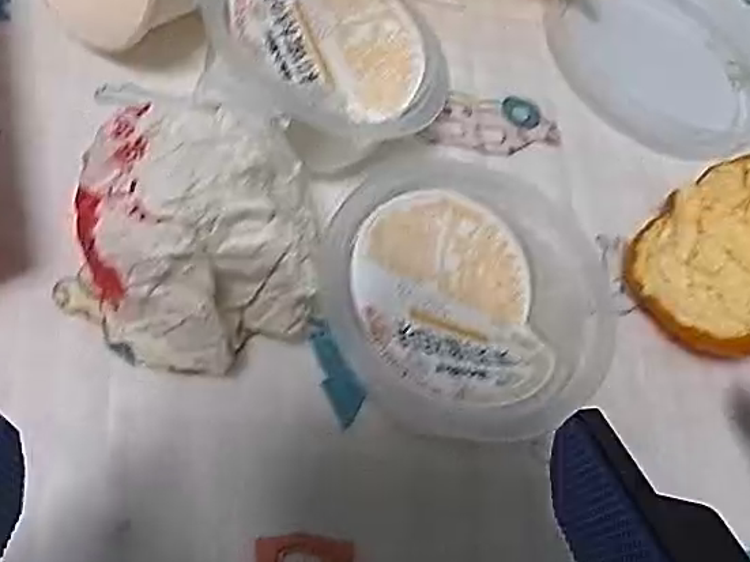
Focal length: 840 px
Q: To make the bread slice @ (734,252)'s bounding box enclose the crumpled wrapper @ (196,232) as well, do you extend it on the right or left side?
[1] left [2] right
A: 1
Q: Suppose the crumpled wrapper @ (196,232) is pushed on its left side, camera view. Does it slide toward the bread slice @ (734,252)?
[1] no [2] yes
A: 2
